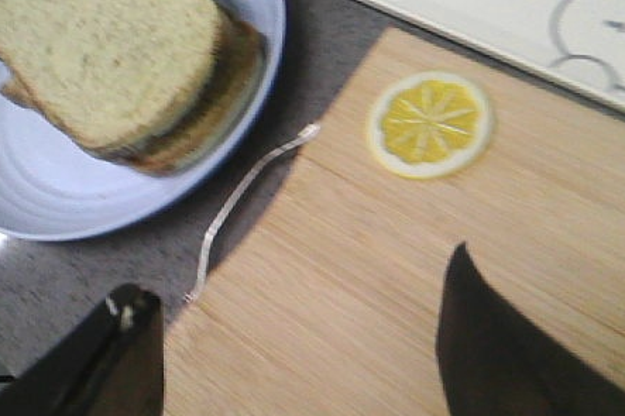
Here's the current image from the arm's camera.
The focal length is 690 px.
Operator: Seen in the photo, is the bread located at (109, 33) positioned left or right of the plate located at (6, 164)?
1) left
2) right
Robot: 2
Operator: in the photo, does the plate located at (6, 164) have to go down or up to get to the bread located at (109, 33)?
1) up
2) down
Robot: 1
